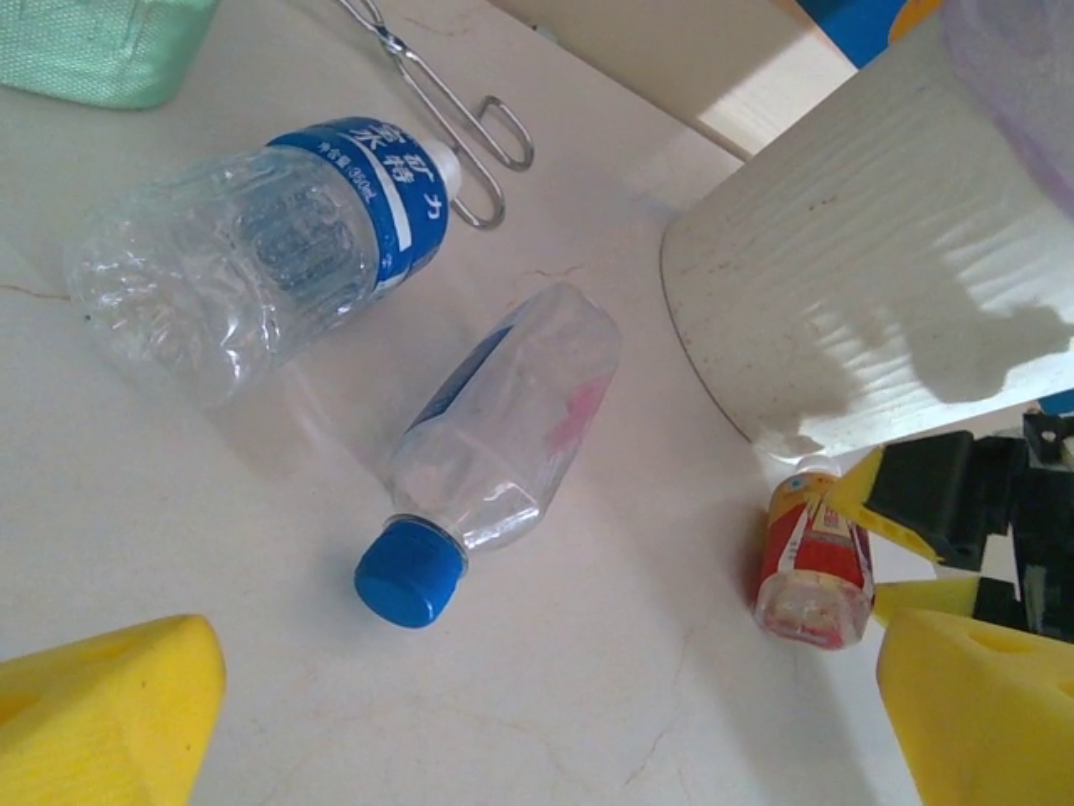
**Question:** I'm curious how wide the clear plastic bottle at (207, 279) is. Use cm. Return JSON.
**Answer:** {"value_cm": 5.7}

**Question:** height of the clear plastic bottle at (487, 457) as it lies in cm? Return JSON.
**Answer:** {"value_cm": 5.1}

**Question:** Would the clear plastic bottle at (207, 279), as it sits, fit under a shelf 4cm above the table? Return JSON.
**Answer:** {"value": false}

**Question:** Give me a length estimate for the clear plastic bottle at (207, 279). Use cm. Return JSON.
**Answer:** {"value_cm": 12.4}

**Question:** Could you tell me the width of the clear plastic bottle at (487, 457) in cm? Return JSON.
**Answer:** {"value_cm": 5.6}

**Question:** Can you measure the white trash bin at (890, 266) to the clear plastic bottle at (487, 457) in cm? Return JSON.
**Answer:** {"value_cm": 26.6}

